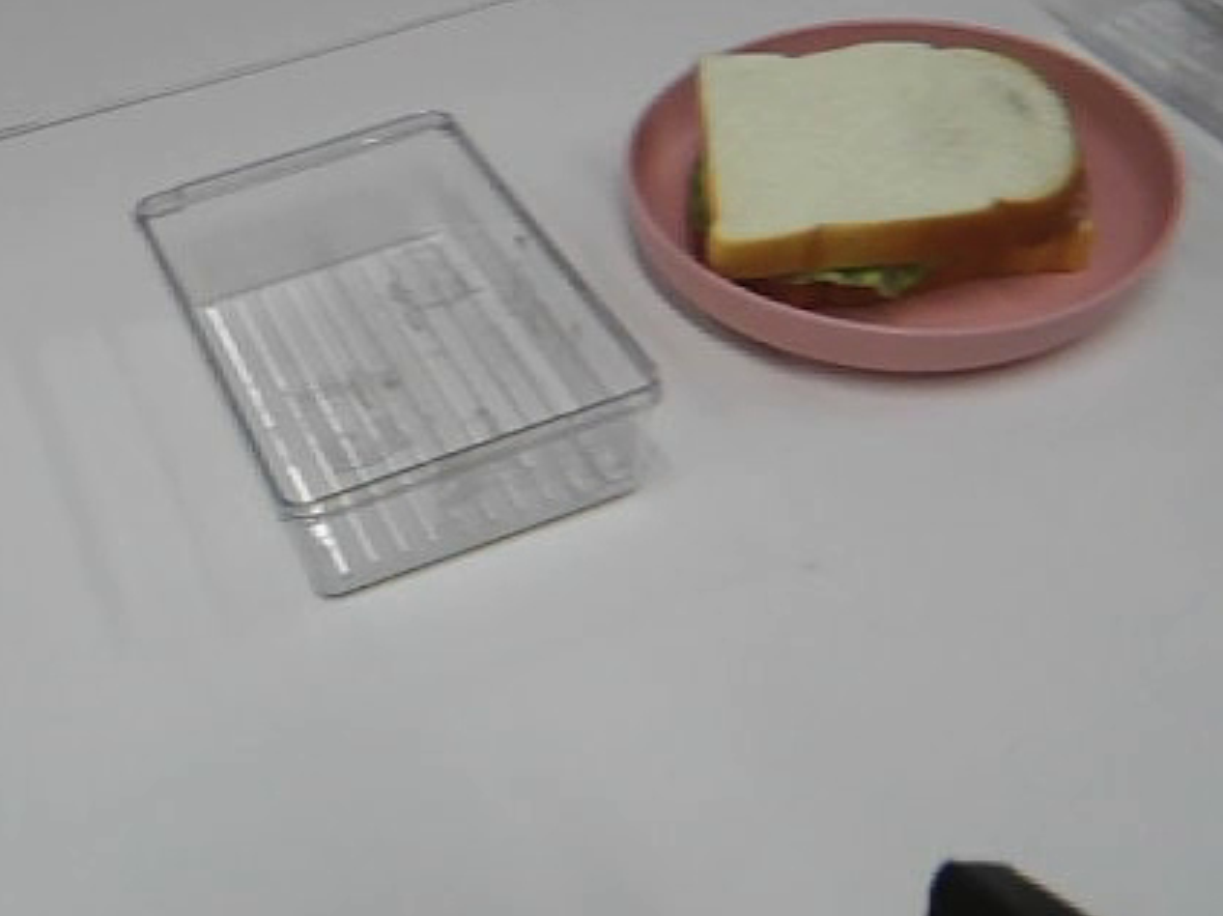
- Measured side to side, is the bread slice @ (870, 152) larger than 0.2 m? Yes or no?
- No
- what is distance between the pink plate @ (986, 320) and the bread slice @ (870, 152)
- Close to 0.076 m.
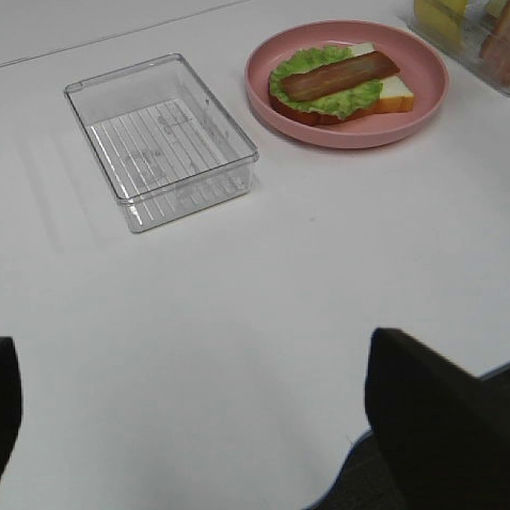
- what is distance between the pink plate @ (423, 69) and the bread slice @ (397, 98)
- Close to 0.068 m.
